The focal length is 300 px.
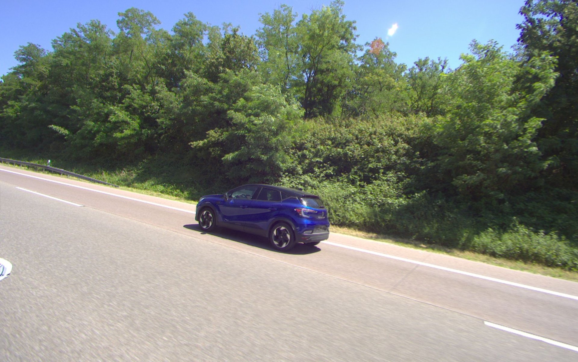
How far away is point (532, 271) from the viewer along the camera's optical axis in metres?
9.68

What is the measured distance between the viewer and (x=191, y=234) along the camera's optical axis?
7.96m

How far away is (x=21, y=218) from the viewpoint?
710cm

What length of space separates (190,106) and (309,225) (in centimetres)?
2320

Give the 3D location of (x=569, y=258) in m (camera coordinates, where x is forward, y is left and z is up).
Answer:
(10.78, -10.13, -2.40)

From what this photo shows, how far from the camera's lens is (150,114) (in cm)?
2968

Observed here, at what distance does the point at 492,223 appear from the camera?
43.3 ft

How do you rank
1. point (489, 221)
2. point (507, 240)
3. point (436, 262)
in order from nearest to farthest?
point (436, 262)
point (507, 240)
point (489, 221)

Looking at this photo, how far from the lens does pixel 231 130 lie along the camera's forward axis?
22.7 metres

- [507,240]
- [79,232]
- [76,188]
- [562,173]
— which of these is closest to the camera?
[79,232]

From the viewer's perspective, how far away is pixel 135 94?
2947 cm

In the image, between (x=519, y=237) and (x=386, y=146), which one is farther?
(x=386, y=146)

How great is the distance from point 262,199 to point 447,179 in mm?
12040

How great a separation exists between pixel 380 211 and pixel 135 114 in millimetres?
26891

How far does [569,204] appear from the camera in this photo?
13794 millimetres

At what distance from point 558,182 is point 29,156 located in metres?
57.0

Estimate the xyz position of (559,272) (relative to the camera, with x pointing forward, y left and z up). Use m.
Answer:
(10.15, -9.18, -2.74)

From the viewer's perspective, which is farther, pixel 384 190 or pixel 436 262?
pixel 384 190

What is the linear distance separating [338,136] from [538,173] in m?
11.5

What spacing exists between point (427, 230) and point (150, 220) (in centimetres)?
1128

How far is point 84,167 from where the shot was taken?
31096 mm

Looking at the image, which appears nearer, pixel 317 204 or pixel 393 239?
pixel 317 204

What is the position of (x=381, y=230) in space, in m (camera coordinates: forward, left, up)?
(14.23, -4.36, -1.89)
